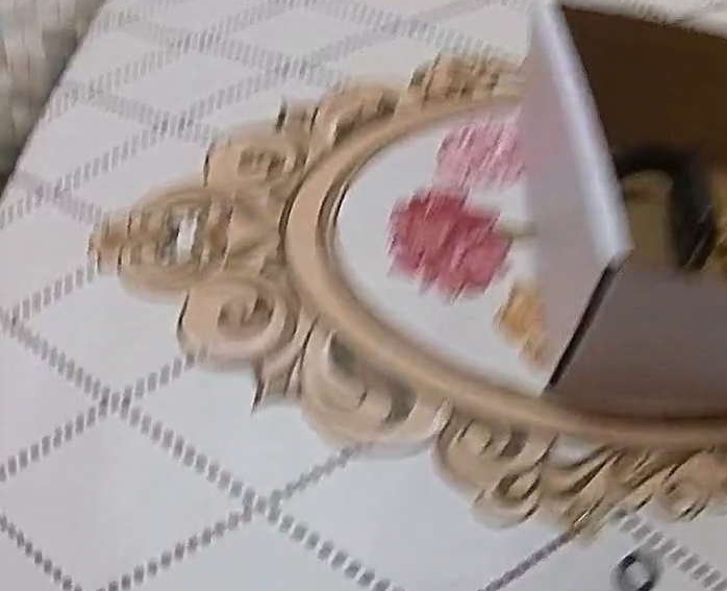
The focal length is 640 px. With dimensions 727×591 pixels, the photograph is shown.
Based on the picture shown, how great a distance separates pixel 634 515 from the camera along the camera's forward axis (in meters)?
0.18

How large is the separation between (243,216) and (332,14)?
143 mm

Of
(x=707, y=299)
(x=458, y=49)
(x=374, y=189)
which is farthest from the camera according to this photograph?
(x=458, y=49)

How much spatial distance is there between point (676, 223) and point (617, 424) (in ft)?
0.27

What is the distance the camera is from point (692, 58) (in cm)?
21.1

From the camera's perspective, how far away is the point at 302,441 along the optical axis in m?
0.19

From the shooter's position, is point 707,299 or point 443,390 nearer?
point 707,299

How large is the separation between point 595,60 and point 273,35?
0.526ft

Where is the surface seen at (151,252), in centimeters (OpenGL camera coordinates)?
(-7.9, 1.8, -23.4)

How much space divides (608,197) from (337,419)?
104mm

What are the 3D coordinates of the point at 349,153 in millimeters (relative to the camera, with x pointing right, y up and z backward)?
(-5, 58, -256)

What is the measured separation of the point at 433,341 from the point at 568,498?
66mm

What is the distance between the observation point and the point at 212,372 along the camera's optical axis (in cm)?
20.6

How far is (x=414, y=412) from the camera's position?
0.20 meters

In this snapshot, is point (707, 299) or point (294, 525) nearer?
point (707, 299)

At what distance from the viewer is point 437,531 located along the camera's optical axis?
0.18 metres

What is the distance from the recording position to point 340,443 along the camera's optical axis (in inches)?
7.52

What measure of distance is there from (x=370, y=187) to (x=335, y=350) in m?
0.07

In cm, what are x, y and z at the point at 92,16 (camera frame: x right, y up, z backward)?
(-17.1, 19.8, -37.8)

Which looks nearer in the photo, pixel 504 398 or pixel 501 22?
pixel 504 398

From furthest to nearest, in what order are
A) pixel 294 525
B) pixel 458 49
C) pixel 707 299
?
pixel 458 49
pixel 294 525
pixel 707 299

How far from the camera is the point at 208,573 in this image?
170 mm

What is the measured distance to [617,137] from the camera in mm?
248
